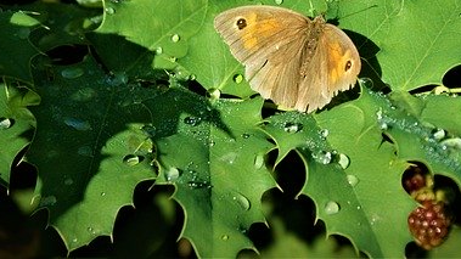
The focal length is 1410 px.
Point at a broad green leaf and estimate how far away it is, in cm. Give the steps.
Position in the image: (91, 147)
Opposite edges: (72, 249), (106, 74)
Span in pixels = sqrt((106 - 72)^2 + (249 - 74)^2) = 178 px
Actual span: about 4.6 cm
Distance from the camera = focal length * actual span / span in pixels = 1410 * 4.6 / 178 = 36.4 cm
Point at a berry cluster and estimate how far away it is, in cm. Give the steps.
Position in the image: (427, 210)
Opposite edges: (416, 167), (436, 246)
Span in pixels = sqrt((436 - 416)^2 + (246 - 167)^2) = 81 px
Actual span: about 2.4 cm
Distance from the camera = focal length * actual span / span in pixels = 1410 * 2.4 / 81 = 41.8 cm
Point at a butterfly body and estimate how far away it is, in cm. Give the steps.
Position in the image: (290, 55)
Opposite edges: (214, 18), (353, 84)
Span in pixels = sqrt((353 - 214)^2 + (84 - 18)^2) = 154 px
Actual span: about 4.2 cm
Distance from the camera = focal length * actual span / span in pixels = 1410 * 4.2 / 154 = 38.5 cm
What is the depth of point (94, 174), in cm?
36.4
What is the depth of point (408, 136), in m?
0.365
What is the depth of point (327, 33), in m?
0.381
